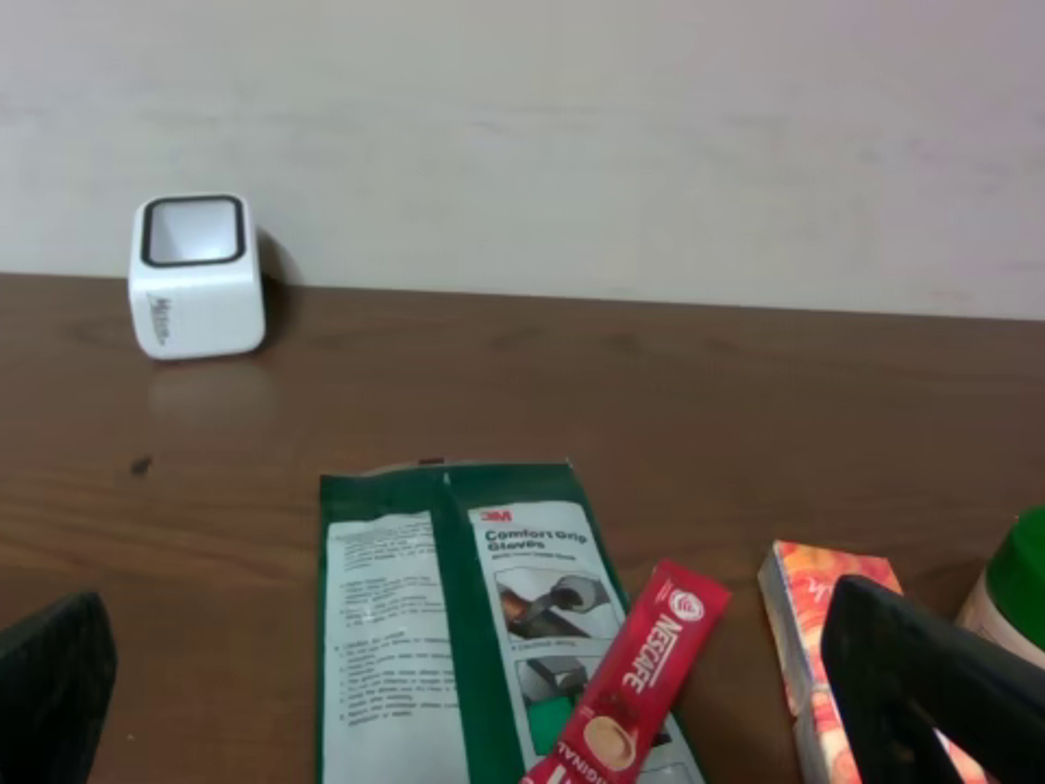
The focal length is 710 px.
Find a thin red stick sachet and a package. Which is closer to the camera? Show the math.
Thin red stick sachet: pixel (628, 697), depth ≈ 25.6 cm
Package: pixel (473, 599), depth ≈ 30.1 cm
Compare the depths: 25.6 < 30.1
Closer: thin red stick sachet
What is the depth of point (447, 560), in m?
0.321
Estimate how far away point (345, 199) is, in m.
0.583
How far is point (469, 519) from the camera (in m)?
0.347
